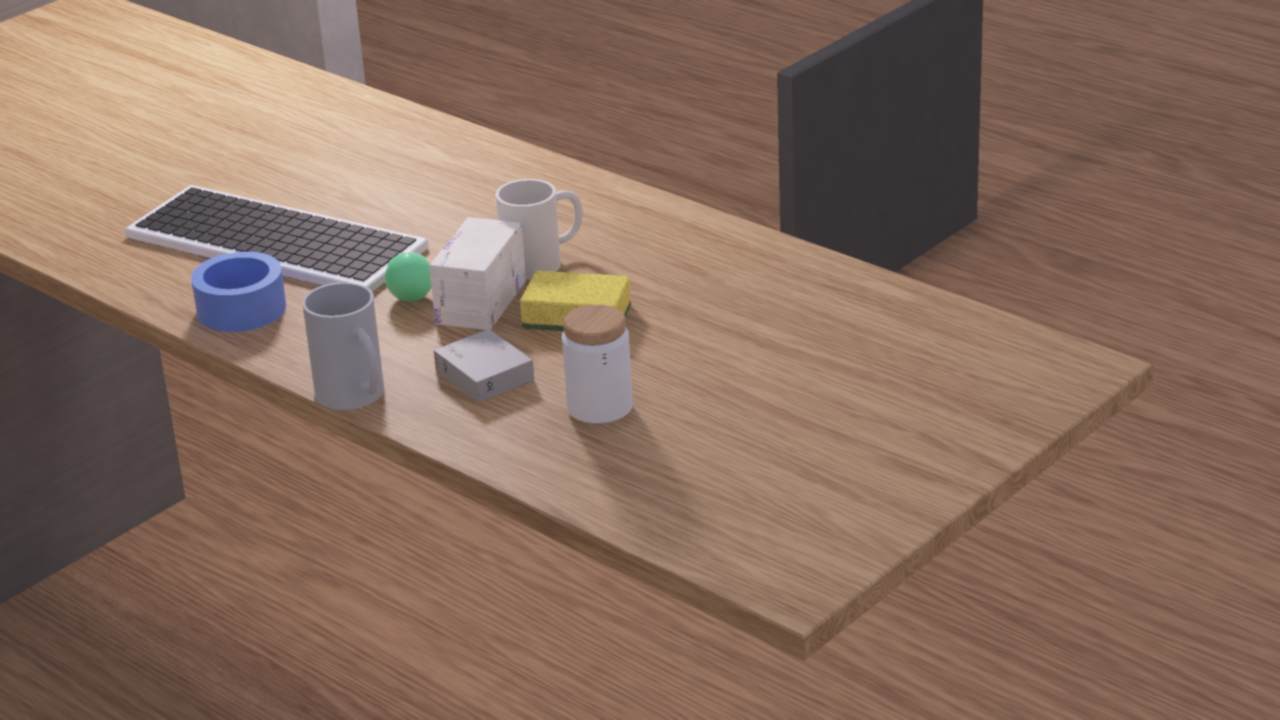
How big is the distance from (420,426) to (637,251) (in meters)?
0.435

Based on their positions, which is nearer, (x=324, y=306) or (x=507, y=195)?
(x=324, y=306)

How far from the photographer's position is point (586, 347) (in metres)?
2.458

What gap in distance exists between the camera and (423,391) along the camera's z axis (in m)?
2.582

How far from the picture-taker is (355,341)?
2.520 metres

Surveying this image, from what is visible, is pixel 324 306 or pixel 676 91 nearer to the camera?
pixel 324 306

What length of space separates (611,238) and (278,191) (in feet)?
1.485

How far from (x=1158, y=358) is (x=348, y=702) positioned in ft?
5.463

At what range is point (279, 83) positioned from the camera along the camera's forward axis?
3.304 metres

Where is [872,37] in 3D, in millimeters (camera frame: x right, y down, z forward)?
(426, -591, 4384)

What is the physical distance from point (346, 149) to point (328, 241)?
285mm

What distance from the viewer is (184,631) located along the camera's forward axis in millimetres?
3807

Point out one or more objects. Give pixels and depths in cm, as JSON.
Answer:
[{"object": "jar", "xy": [597, 364], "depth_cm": 246.3}, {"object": "box", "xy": [484, 365], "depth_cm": 257.1}]

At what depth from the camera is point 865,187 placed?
14.843 feet

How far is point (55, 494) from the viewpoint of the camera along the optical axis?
391.0 cm

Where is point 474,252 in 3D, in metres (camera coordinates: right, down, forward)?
(-0.186, -0.121, 2.686)

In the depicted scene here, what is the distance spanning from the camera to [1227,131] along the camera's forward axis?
16.986 ft

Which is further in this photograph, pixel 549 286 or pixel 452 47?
pixel 452 47
